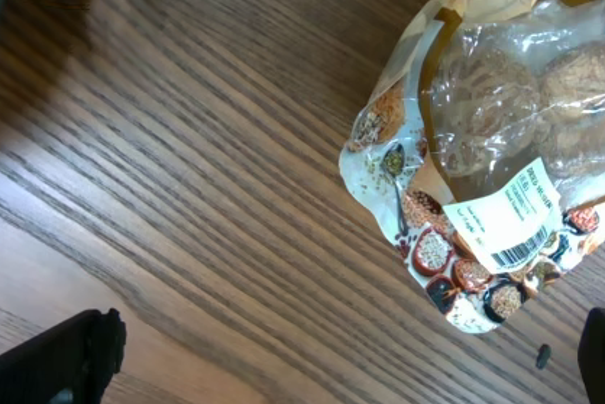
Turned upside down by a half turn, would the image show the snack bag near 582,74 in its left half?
Yes

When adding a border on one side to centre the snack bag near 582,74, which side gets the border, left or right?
Right

